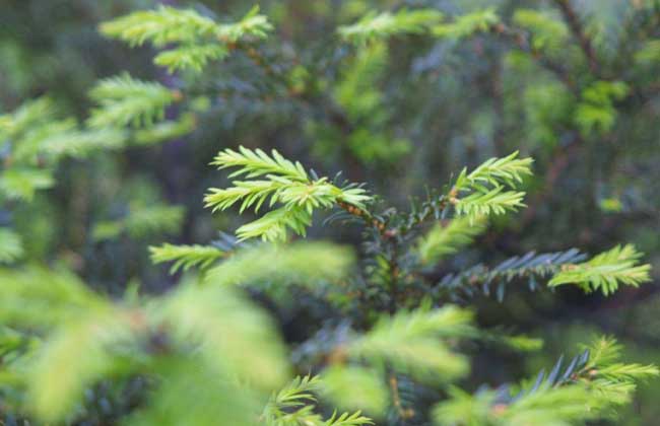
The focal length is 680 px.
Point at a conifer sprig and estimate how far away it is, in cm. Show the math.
Pixel: (185, 36)
Opposite edges: (100, 29), (266, 36)
Span in pixels = √((266 − 100)² + (36 − 29)²) = 166 px
True span ≈ 8.5 cm
Depth = focal length × true span / span in pixels = 680 × 8.5 / 166 = 34.8 cm
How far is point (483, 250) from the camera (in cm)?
42.1
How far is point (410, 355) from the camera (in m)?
0.223
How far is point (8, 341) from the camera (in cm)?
26.1
